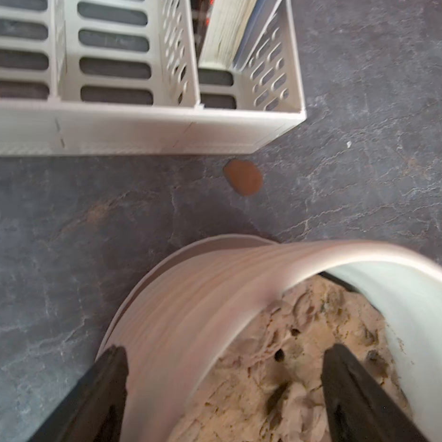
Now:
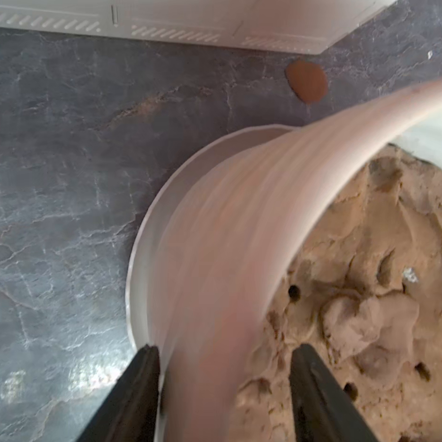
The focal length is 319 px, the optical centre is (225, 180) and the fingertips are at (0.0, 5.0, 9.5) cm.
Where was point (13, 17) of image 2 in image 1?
out of view
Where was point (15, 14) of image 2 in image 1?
out of view
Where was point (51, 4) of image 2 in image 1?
[5, 139]
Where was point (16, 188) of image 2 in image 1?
out of view
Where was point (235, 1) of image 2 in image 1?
[168, 130]
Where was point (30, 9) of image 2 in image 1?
out of view
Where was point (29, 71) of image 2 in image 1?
out of view
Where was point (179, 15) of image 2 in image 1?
[122, 140]
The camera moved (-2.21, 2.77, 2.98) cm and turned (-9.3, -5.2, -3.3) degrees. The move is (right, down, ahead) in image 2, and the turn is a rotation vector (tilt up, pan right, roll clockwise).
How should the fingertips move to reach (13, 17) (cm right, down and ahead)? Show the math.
In image 1: out of view, so can't triangulate
Depth ≈ 19.0 cm
Right of the camera ≈ -12.7 cm
Down from the camera ≈ -9.1 cm
Offset = (right, down, depth) − fingertips = (-12.7, -9.1, 19.0) − (0.0, 5.0, 9.5) = (-12.7, -14.1, 9.5) cm
Between the fingers? no
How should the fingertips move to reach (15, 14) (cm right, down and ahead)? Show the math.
In image 1: out of view, so can't triangulate
Depth ≈ 18.7 cm
Right of the camera ≈ -12.3 cm
Down from the camera ≈ -9.1 cm
Offset = (right, down, depth) − fingertips = (-12.3, -9.1, 18.7) − (0.0, 5.0, 9.5) = (-12.3, -14.1, 9.2) cm
Between the fingers? no
